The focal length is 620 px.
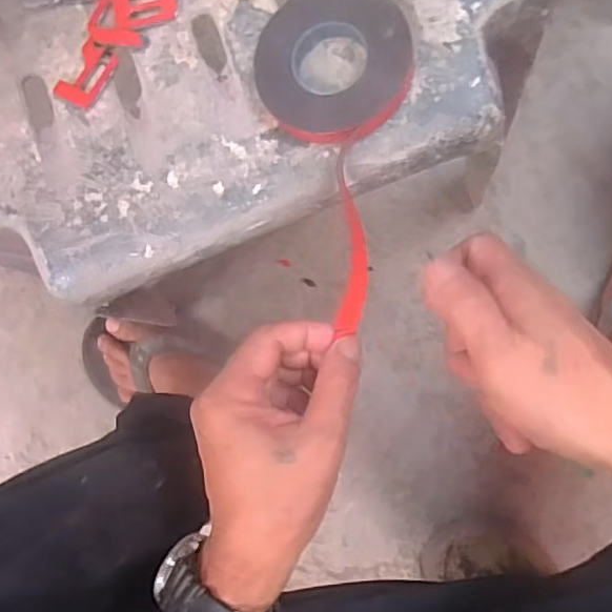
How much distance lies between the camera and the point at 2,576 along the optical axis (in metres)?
0.34

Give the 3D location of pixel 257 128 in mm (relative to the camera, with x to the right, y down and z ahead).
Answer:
(-27, -97, 339)

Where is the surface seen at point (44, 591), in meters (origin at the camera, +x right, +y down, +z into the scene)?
(-0.143, 0.156, 0.330)

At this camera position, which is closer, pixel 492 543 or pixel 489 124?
pixel 489 124

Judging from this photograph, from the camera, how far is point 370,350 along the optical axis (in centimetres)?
72.9

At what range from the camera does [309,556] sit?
730 mm

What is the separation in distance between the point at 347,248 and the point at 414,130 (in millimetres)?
397

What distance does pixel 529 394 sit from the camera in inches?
10.35

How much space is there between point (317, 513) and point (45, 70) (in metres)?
0.29

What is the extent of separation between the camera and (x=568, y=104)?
0.68m

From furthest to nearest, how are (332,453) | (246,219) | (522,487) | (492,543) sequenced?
(522,487) > (492,543) > (246,219) > (332,453)

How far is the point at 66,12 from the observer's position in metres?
0.36

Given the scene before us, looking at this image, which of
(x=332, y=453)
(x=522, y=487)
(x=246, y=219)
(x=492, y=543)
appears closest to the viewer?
(x=332, y=453)

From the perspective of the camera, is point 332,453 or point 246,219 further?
point 246,219

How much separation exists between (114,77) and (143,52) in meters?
0.02

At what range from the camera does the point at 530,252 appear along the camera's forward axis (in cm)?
70.5

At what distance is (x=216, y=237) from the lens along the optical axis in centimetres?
34.3

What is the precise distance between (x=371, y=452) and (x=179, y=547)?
43.1 centimetres

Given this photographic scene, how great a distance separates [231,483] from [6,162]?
0.22 meters

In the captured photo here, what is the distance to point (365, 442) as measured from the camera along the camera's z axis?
729 mm

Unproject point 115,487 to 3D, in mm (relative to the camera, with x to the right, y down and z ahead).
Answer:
(-138, 131, 438)

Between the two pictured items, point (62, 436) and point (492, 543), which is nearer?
point (492, 543)

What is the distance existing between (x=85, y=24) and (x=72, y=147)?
75 millimetres
